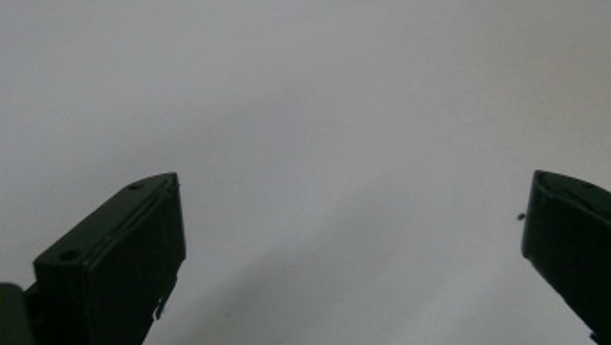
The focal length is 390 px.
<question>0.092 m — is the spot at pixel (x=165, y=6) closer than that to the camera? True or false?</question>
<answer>False.</answer>
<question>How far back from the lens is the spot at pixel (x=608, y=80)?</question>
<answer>Around 0.239 m.</answer>
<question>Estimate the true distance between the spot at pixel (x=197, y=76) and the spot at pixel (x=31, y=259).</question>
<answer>Around 0.106 m.</answer>
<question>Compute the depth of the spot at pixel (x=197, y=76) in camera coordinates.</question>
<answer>Around 0.194 m.</answer>
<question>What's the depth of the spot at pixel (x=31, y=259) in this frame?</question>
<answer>Around 0.132 m.</answer>
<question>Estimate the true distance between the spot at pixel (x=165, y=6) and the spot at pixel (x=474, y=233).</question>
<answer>Around 0.204 m.</answer>
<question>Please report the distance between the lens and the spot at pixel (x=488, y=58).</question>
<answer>Around 0.235 m.</answer>
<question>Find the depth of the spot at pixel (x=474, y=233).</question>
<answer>Around 0.160 m.</answer>
